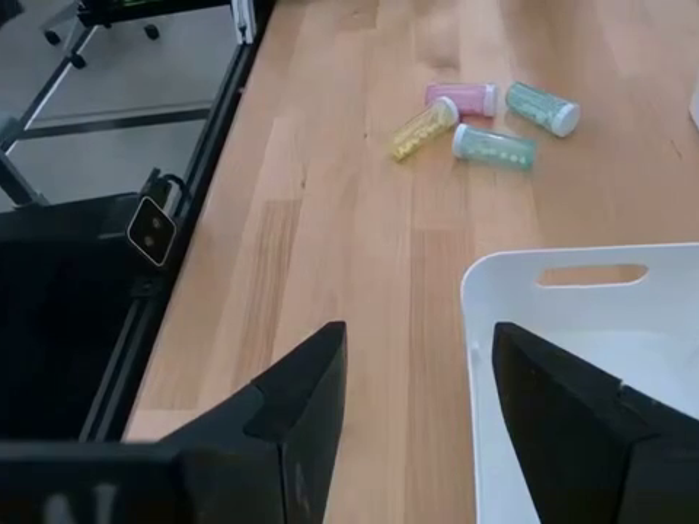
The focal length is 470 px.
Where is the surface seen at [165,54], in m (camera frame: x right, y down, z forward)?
(-0.849, -0.959, 2.243)

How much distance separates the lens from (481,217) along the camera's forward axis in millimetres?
359

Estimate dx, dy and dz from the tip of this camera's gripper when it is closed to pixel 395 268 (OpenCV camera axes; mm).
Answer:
(16, -14, 240)

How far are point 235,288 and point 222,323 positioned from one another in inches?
1.19

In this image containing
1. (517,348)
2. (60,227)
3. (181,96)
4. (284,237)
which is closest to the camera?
(517,348)

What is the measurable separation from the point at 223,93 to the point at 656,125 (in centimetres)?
42.6

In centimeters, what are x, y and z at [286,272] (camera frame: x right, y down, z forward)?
(-4.8, 0.8, 36.9)

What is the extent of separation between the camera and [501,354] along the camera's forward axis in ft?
0.322

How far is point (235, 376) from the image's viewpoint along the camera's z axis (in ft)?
1.069

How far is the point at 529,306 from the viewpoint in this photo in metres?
0.269

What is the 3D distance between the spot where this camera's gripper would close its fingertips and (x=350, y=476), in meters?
0.195

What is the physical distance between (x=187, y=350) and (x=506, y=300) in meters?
0.224

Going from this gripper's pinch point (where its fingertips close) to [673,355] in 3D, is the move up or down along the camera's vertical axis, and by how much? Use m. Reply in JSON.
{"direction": "down", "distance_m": 0.037}

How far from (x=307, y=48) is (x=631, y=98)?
1.132 feet

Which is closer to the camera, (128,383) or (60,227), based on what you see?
(128,383)

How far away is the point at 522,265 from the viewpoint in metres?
0.244

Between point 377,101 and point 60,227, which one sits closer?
point 377,101

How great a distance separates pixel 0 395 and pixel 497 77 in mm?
590

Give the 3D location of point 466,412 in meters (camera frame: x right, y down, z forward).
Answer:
(0.070, 0.089, 0.278)

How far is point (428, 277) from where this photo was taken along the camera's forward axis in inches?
13.31

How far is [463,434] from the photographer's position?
0.271 metres

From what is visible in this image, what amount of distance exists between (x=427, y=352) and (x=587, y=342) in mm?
98

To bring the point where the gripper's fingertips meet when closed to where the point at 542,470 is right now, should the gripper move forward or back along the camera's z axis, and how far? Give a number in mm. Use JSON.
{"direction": "back", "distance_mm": 27}

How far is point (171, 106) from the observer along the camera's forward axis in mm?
1979

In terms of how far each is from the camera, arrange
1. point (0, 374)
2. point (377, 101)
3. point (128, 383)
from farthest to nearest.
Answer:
point (0, 374)
point (377, 101)
point (128, 383)

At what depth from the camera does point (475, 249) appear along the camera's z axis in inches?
13.51

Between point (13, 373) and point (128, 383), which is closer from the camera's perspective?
point (128, 383)
